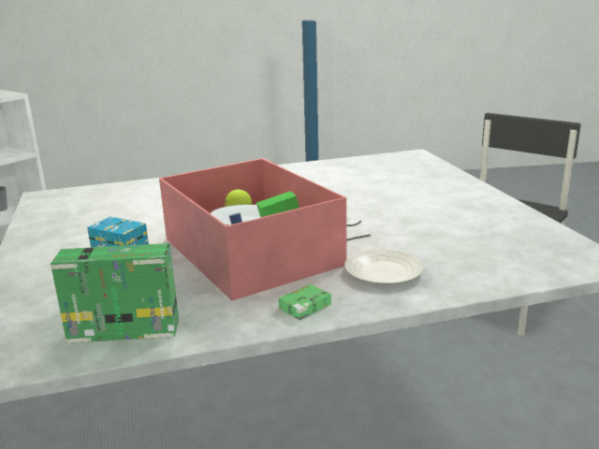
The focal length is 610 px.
Question: Let me know whether the surface at <414, 108> is farther from the camera than 6.4 meters.
A: Yes B: No
Answer: B

Question: I want to know how far the box at <278, 204> is from the camera.
A: 1.42 meters B: 8.92 meters C: 2.62 meters D: 4.84 meters
Answer: A

Question: Is it more than 0.6 meters from the camera to the plate at <384, 266>?
A: Yes B: No
Answer: A

Question: Give me the depth of the surface at <235, 301>.
A: 2.39 meters B: 1.29 meters
Answer: B

Question: how far away is the surface at <48, 289> from the camera in this shot
A: 1.37 meters B: 0.67 meters
Answer: A

Question: From this vantage point, how far off is the surface at <254, 39>?
A: 18.07 meters B: 11.18 meters C: 6.92 meters D: 4.28 meters
Answer: D

Question: I need to know: is the surface at <383, 282> nearer the camera than the surface at <264, 160> is?
A: No B: Yes
Answer: B

Question: What's the range from the camera to the surface at <182, 233>?
A: 0.92 meters B: 1.48 meters
Answer: B

